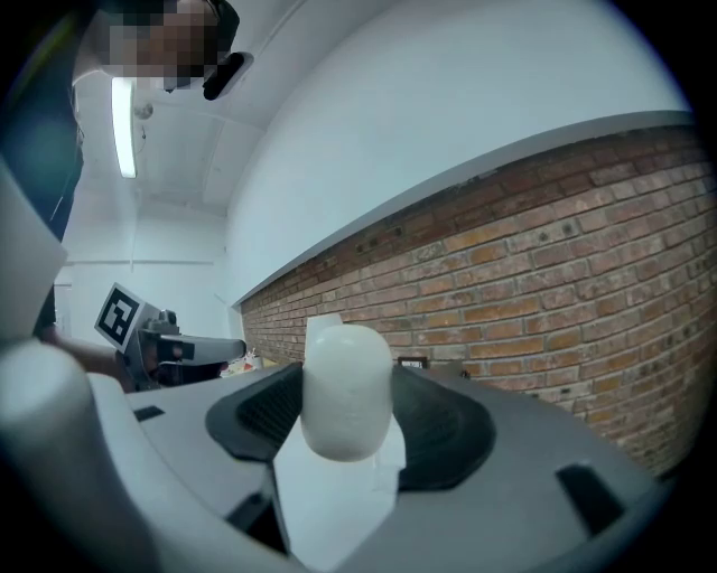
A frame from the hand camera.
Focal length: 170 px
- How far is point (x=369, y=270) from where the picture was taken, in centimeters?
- About 71.3 cm
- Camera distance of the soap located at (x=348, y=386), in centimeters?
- About 8.5 cm
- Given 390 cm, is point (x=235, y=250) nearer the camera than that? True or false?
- True
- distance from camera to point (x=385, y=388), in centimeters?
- About 9.2 cm
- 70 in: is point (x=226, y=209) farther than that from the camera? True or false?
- True
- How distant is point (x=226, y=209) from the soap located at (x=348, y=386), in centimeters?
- About 323.3 cm
